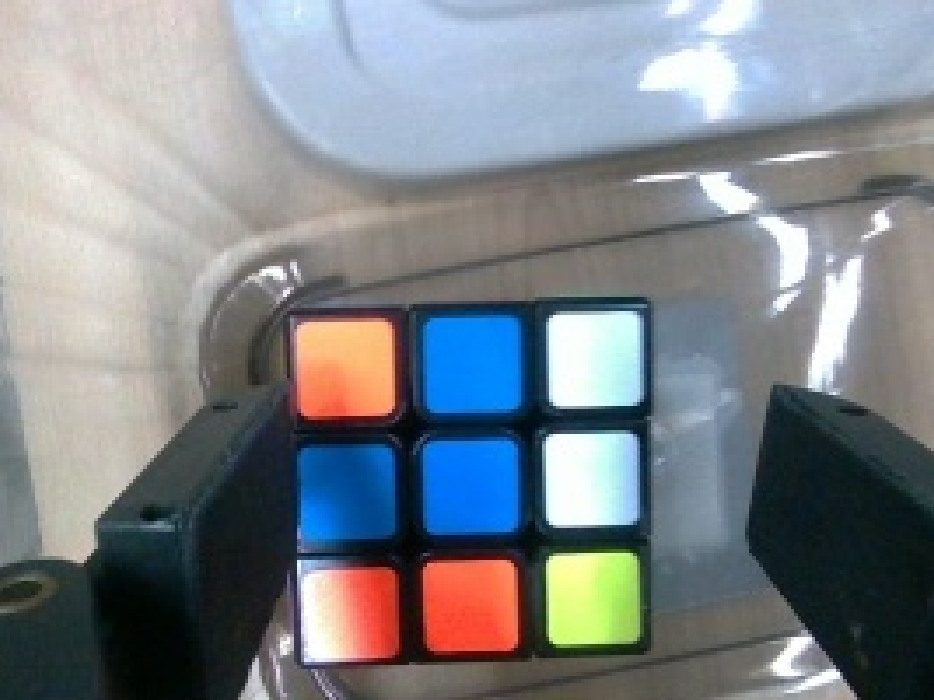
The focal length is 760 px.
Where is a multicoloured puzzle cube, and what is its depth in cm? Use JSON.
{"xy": [470, 484], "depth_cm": 13.9}
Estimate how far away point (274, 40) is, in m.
0.171
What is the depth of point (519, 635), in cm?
14.7
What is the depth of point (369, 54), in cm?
17.2
